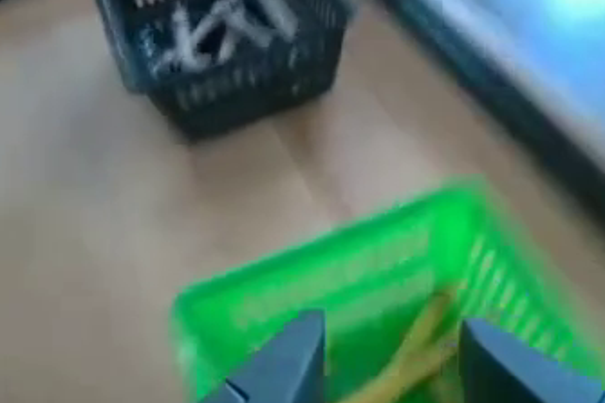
If the robot picked up the black bin near 217,22 and carried it over to the green bin near 307,282, would it move up or down in the image? Down
If the green bin near 307,282 stays put, must the gripper move to the right to align with it? Nope
in terms of distance from the camera, is the green bin near 307,282 farther or closer than the black bin near 217,22? Closer
Which lateral direction in the image, right or left, should the black bin near 217,22 be shifted to align with the gripper? Right
